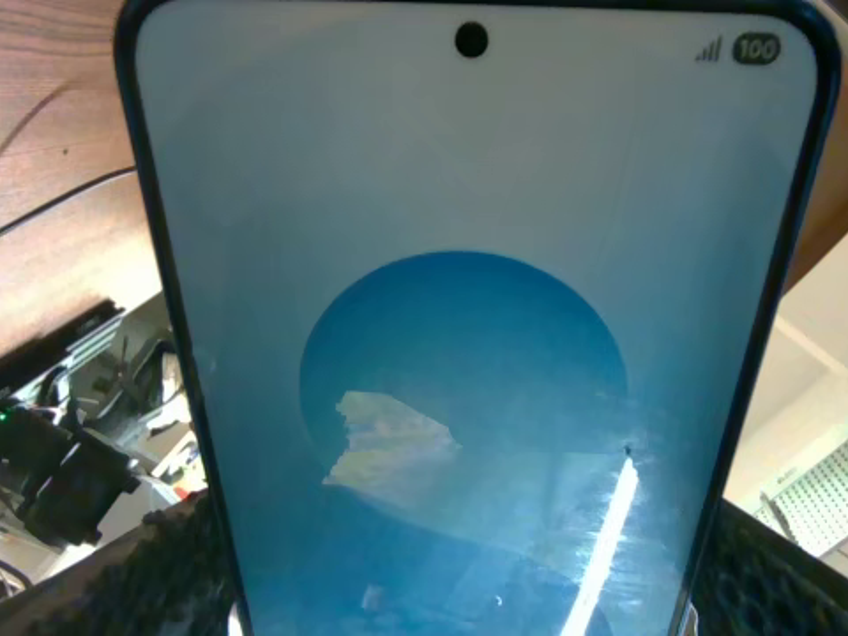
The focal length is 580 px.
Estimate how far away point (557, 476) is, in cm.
8.5
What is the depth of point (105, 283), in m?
0.620
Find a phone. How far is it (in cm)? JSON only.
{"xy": [474, 191], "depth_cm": 6.7}
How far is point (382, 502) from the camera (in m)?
0.086
